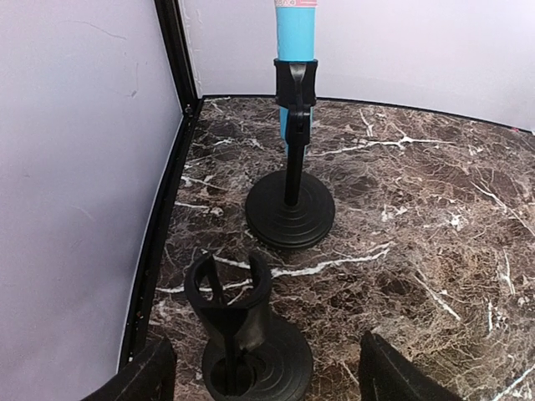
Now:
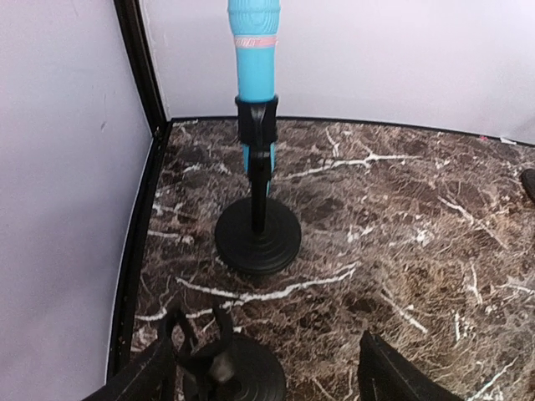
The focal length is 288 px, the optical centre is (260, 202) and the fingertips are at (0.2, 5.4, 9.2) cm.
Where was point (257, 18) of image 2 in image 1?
out of view
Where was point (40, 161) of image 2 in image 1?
[68, 118]
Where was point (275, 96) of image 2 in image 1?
[315, 59]
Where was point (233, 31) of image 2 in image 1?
out of view
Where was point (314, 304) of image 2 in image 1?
[346, 283]
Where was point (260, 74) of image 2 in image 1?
[300, 34]
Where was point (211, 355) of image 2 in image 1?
[246, 307]
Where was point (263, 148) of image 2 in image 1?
[303, 107]
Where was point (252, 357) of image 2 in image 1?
[279, 335]
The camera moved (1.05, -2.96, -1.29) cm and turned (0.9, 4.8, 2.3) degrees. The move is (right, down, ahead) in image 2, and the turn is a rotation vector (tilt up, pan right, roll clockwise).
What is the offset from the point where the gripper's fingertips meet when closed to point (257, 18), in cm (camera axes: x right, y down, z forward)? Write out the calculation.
Same point in image 1: out of view, so can't triangulate
Depth by eye ≈ 19.7 cm
Right of the camera ≈ -0.3 cm
Down from the camera ≈ -14.6 cm
From the fingertips = (right, down, depth) - fingertips = (-0.3, -14.6, 19.7) - (0.2, 5.4, 9.2) = (-0.5, -20.0, 10.5) cm
Between the fingers? no
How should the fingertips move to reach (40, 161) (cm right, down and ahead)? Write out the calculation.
Same point in image 1: (68, 118)
Lens distortion: too large to triangulate
Depth by eye ≈ 21.5 cm
Right of the camera ≈ -20.8 cm
Down from the camera ≈ -3.8 cm
From the fingertips = (right, down, depth) - fingertips = (-20.8, -3.8, 21.5) - (0.2, 5.4, 9.2) = (-21.0, -9.2, 12.3) cm
Between the fingers? no
